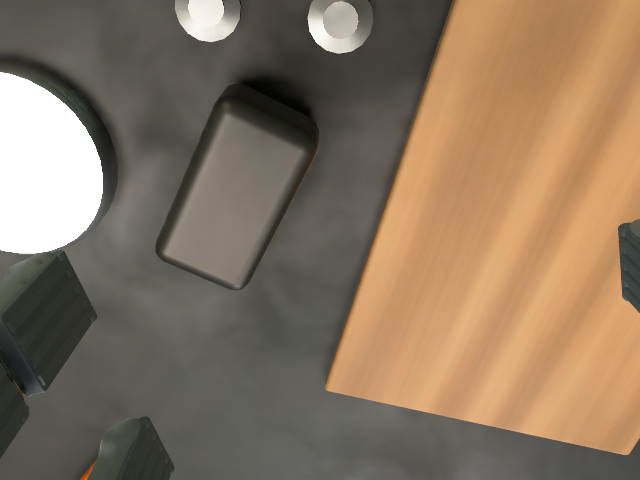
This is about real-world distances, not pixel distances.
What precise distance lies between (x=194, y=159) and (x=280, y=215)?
4.6cm

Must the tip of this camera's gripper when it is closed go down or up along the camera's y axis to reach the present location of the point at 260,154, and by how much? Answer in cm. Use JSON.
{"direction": "up", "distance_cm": 5.7}

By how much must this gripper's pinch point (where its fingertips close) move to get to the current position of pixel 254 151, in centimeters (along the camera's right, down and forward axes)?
(-3.8, -5.8, 10.9)

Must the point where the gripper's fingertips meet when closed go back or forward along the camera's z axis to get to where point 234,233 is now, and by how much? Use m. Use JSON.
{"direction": "forward", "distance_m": 0.127}

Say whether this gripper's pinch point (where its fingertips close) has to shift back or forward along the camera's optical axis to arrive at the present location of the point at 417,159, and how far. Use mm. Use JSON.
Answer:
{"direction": "forward", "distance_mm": 141}

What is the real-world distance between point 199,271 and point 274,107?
0.282 feet

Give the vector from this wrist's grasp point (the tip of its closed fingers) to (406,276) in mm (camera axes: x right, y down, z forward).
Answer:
(37, 0, 170)

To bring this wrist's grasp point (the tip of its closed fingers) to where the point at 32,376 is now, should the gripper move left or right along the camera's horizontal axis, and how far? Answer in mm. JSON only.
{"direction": "left", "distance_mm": 70}

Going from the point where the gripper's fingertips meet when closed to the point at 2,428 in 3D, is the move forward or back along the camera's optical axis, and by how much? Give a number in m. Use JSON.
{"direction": "back", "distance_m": 0.041}

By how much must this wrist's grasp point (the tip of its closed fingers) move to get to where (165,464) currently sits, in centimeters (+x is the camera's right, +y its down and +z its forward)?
(-5.4, 4.5, 1.8)

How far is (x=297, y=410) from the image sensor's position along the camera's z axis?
37.7 cm

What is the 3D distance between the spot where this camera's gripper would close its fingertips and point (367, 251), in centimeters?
17.6

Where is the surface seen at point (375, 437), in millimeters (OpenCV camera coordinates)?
(36, 127, 386)

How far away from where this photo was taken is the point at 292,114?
0.277m

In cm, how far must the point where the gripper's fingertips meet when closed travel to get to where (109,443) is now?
7.5

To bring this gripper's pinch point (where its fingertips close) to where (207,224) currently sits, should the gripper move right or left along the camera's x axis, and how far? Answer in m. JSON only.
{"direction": "left", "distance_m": 0.062}

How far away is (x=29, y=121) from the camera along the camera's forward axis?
11.17 inches

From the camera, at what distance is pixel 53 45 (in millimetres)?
282

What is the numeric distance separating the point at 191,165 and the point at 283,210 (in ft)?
0.151

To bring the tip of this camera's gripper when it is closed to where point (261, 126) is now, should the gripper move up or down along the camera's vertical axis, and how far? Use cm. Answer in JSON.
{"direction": "up", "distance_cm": 6.8}
